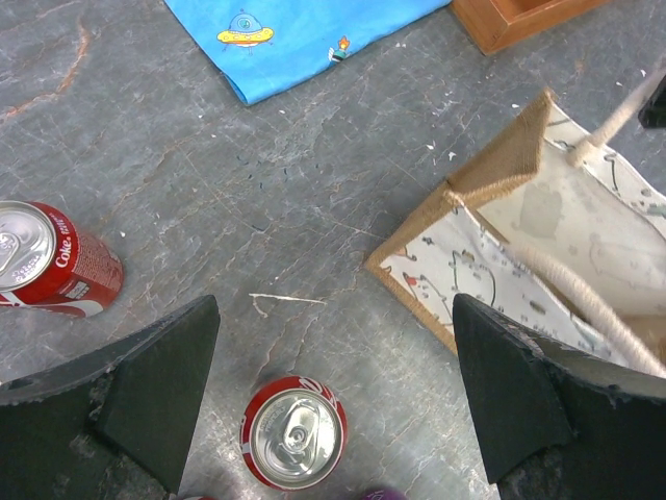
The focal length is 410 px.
To line the gripper up with the bag at pixel (584,223), it needs to move 0.187m right.
Measured sideways from the fingers, the position of the can at pixel (56,268) is 0.163m left.
Only counting the approach direction, the can at pixel (56,268) is forward of the fingertip plane by 0.063m.
The approach-axis offset between the TCP and the bag at pixel (584,223) is 0.126m.
